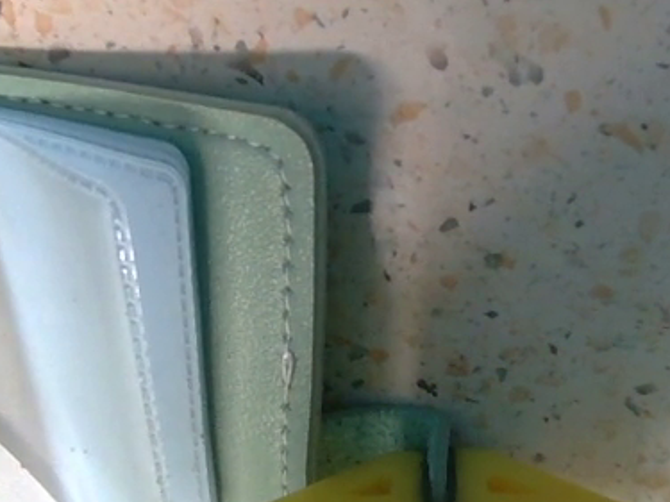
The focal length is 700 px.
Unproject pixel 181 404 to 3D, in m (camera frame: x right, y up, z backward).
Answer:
(-0.019, -0.019, -0.090)

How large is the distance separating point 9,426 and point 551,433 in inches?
2.91

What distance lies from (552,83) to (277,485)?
0.200 feet

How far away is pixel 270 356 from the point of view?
0.279 feet

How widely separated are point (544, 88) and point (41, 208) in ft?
0.191

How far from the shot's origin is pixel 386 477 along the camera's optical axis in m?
0.081

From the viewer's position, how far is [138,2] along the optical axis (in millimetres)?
77

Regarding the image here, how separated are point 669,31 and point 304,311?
0.049m

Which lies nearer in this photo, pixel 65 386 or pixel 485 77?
pixel 485 77

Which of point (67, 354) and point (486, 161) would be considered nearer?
point (486, 161)

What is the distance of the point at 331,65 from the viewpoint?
0.242ft

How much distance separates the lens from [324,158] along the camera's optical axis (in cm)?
7.8

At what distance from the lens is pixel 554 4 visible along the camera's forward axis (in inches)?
2.52

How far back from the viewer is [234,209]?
0.258 feet

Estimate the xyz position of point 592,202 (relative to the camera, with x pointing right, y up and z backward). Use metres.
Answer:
(0.027, 0.005, -0.071)

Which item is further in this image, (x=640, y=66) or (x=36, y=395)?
(x=36, y=395)

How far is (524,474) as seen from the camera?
79mm

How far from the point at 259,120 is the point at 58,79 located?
0.080 ft

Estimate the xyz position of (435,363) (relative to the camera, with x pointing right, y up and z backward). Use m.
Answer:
(0.012, -0.014, -0.086)

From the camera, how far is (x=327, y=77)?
0.074 meters

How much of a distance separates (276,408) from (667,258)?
0.049 meters
